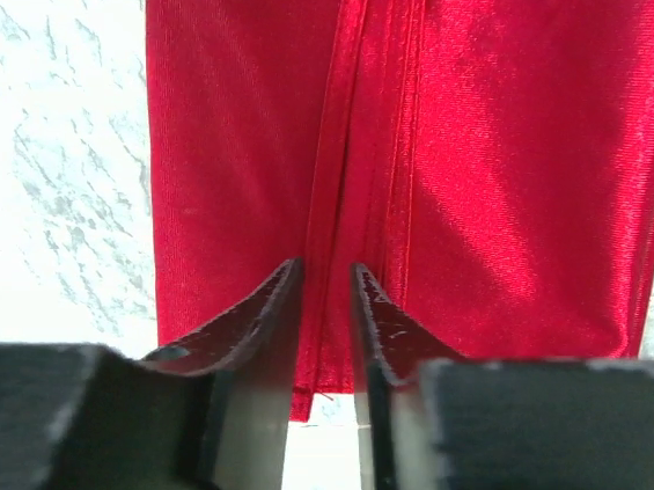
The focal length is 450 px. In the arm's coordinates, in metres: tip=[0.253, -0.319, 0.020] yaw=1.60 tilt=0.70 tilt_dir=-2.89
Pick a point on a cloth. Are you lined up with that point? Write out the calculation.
Cloth: pixel (452, 115)
Going straight down, the gripper lands at: (325, 273)
Gap right in the picture ≈ 0.038 m
Gap up in the picture ≈ 0.050 m
Picture right, in the arm's axes = (cos(yaw), sin(yaw)) = (cos(1.60), sin(1.60)) = (-0.029, 1.000)
Picture up, in the arm's axes = (-sin(yaw), cos(yaw)) = (-1.000, -0.029)
Move = gap right × picture right + gap up × picture up = 0.038 × (-0.029, 1.000) + 0.050 × (-1.000, -0.029) = (-0.051, 0.037) m
Goal = tip + move = (0.253, -0.319) + (-0.051, 0.037) = (0.202, -0.282) m
Distance to move = √((-0.051)² + 0.037²) = 0.063 m
Lined up (within 0.02 m)? 0.063 ≥ 0.02, so no
